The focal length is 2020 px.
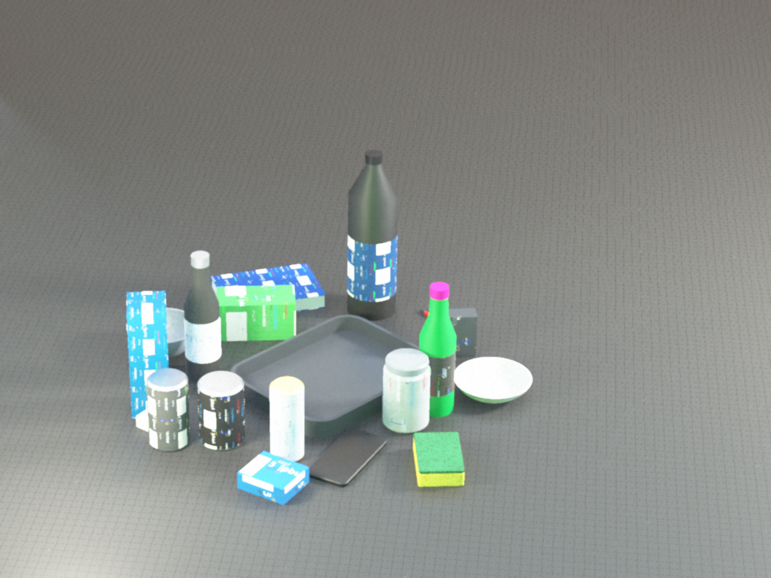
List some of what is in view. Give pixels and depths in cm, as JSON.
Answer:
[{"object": "phone", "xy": [347, 457], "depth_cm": 323.1}, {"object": "box", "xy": [273, 478], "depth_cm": 313.8}]

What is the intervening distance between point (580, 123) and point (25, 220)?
4.037ft

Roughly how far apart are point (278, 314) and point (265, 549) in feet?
2.026

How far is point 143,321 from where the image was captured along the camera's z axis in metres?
3.246

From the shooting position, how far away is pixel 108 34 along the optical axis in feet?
15.722

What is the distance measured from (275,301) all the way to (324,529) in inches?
23.05

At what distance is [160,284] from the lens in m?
3.734

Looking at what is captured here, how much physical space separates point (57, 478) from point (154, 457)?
0.522 feet

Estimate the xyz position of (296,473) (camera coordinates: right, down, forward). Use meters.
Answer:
(-0.139, 0.287, 3.152)

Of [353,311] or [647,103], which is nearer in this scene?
[353,311]

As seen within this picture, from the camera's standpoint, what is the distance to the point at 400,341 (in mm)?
3512

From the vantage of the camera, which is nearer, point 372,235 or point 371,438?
point 371,438

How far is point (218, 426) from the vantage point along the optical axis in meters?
3.228

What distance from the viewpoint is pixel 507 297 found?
12.179ft

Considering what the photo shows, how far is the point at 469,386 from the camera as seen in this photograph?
342.9 cm

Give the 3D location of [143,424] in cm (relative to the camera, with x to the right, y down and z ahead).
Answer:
(-39.5, 22.2, 330.2)

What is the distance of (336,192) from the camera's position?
160.59 inches

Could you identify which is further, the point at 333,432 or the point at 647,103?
the point at 647,103
